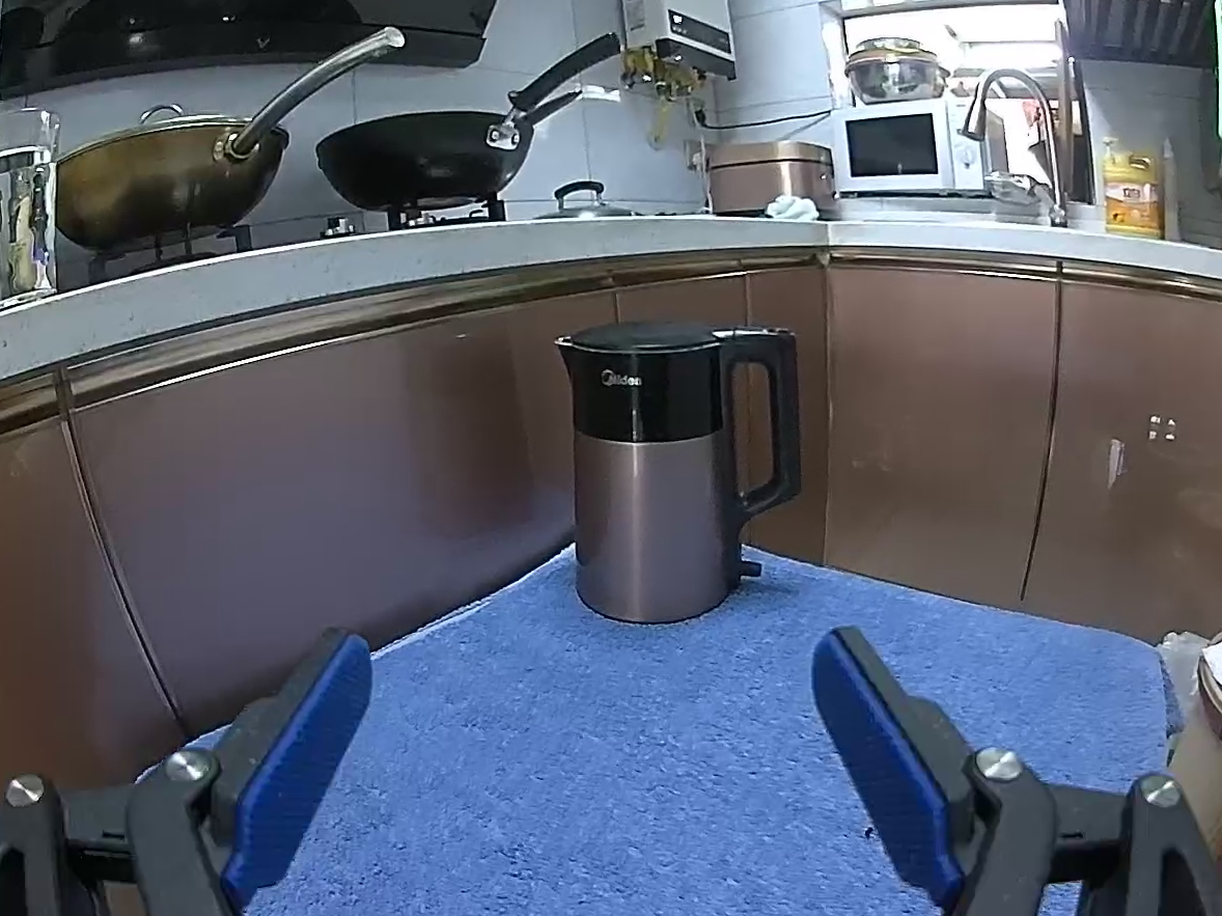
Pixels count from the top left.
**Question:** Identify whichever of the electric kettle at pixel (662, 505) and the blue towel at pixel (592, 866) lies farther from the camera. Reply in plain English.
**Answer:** Of the electric kettle at pixel (662, 505) and the blue towel at pixel (592, 866), the more remote from the camera is the electric kettle.

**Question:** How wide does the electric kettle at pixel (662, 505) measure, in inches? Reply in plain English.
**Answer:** The width of the electric kettle at pixel (662, 505) is 7.5 in.

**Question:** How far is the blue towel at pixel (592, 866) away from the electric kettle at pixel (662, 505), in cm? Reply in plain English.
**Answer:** The distance of the blue towel at pixel (592, 866) from the electric kettle at pixel (662, 505) is about 28.8 cm.

